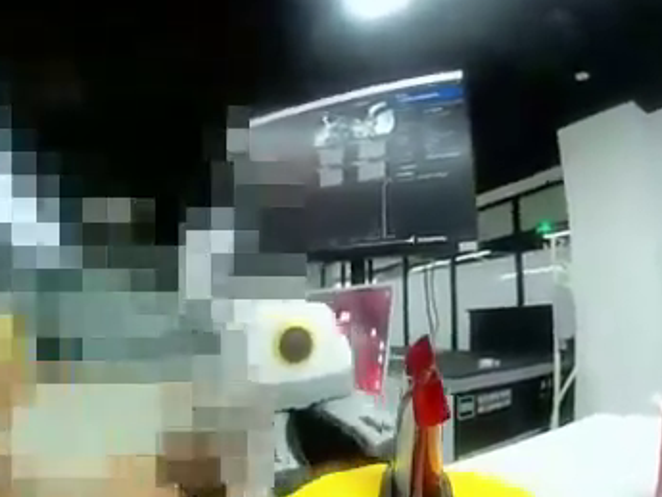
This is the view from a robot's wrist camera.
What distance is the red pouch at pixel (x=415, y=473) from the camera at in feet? 0.3 ft
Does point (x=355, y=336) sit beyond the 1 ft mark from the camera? Yes
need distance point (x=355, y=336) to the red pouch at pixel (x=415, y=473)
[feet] 2.2 ft
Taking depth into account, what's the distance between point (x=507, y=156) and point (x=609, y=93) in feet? 4.0 ft
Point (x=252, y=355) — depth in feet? 0.7 ft
